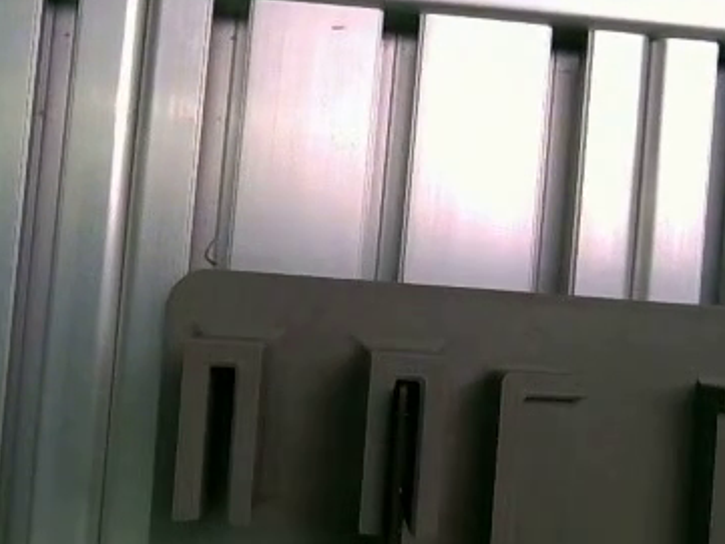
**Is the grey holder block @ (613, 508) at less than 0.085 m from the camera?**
Nope.

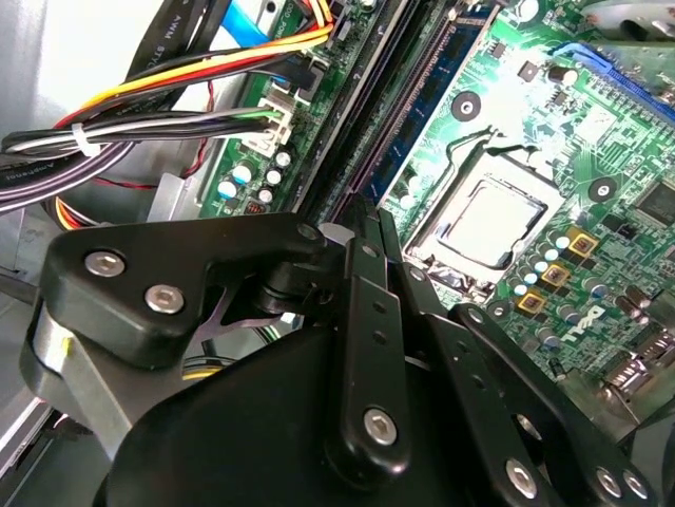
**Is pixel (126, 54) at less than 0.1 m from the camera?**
Nope.

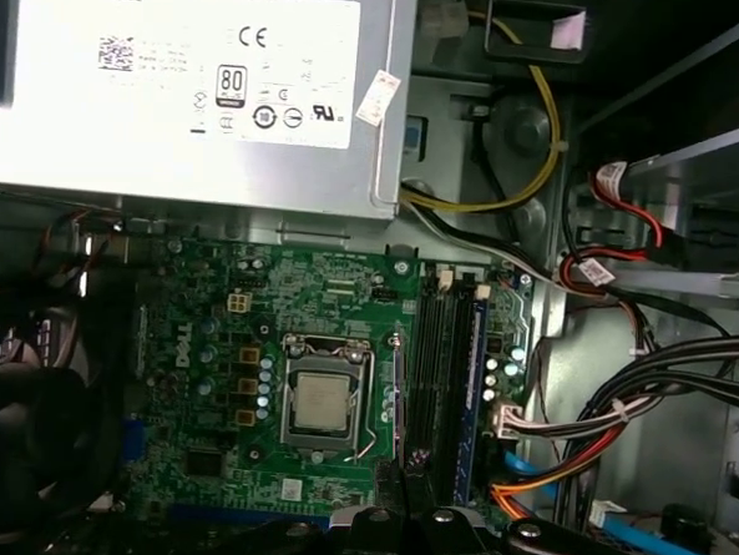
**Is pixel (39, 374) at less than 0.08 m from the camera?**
Nope.

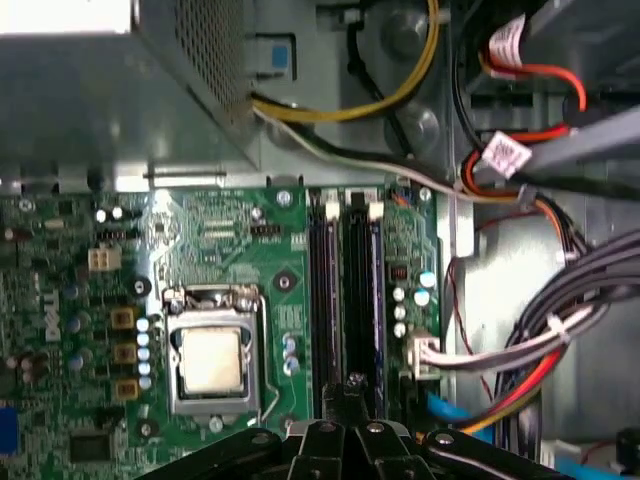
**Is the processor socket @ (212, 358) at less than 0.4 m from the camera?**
Yep.

